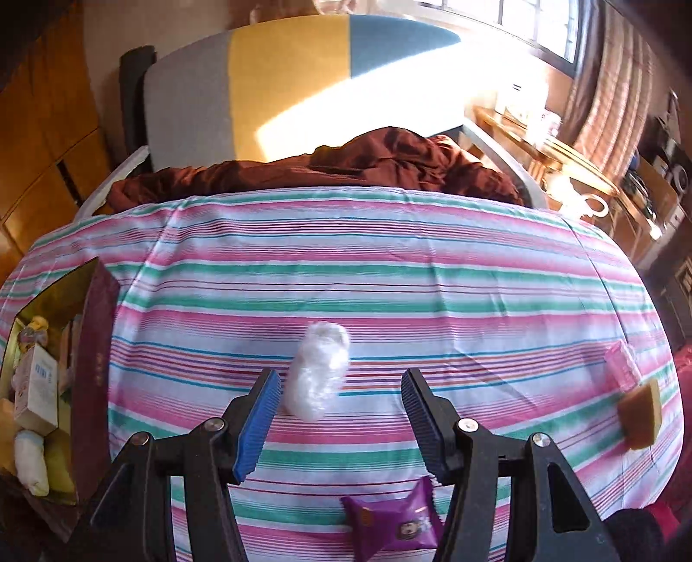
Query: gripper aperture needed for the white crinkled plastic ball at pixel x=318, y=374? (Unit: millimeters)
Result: Around 39 mm, I'd say.
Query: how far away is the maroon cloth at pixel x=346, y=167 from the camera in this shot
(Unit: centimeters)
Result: Roughly 45.5 cm.
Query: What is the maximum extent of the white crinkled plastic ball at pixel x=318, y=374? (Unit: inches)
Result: 3.0 in.
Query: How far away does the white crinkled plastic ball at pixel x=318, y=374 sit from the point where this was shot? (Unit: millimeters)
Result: About 177 mm.
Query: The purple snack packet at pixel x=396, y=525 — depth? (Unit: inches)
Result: Around 4.6 in.
